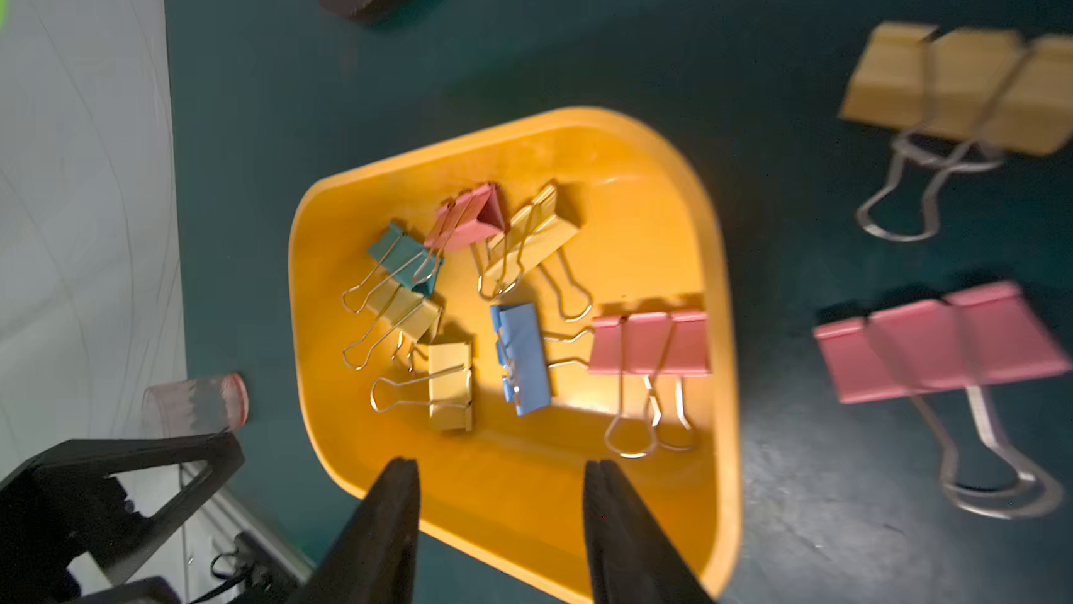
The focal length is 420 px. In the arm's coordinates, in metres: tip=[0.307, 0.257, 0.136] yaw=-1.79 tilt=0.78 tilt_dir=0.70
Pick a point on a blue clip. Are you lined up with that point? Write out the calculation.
Blue clip: pixel (514, 320)
Spot straight below the gripper: (645, 373)
Offset right in the image ≈ -0.069 m
Offset up in the image ≈ 0.012 m
Image right, in the arm's axes = (cos(yaw), sin(yaw)) = (cos(-1.79), sin(-1.79)) = (-0.217, -0.976)
Image up, in the arm's axes = (-sin(yaw), cos(yaw)) = (0.976, -0.217)
Move = offset right · image right + offset up · image up = -0.069 · (-0.217, -0.976) + 0.012 · (0.976, -0.217) = (0.027, 0.065) m
Goal = tip + move = (0.307, 0.257) + (0.027, 0.065) = (0.334, 0.322) m
Length of the move = √(0.027² + 0.065²) = 0.070 m
Lined up (within 0.02 m)? 0.070 ≥ 0.02, so no
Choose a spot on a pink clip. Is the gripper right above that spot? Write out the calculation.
Pink clip: pixel (913, 341)
Spot straight below the gripper: (645, 373)
Offset right in the image ≈ 0.081 m
Offset up in the image ≈ 0.022 m
Image right, in the arm's axes = (cos(yaw), sin(yaw)) = (cos(-1.79), sin(-1.79)) = (-0.217, -0.976)
Image up, in the arm's axes = (-sin(yaw), cos(yaw)) = (0.976, -0.217)
Move = offset right · image right + offset up · image up = 0.081 · (-0.217, -0.976) + 0.022 · (0.976, -0.217) = (0.004, -0.084) m
Goal = tip + move = (0.307, 0.257) + (0.004, -0.084) = (0.311, 0.173) m
Length of the move = √(0.004² + (-0.084)²) = 0.084 m
Lined up (within 0.02 m)? 0.084 ≥ 0.02, so no
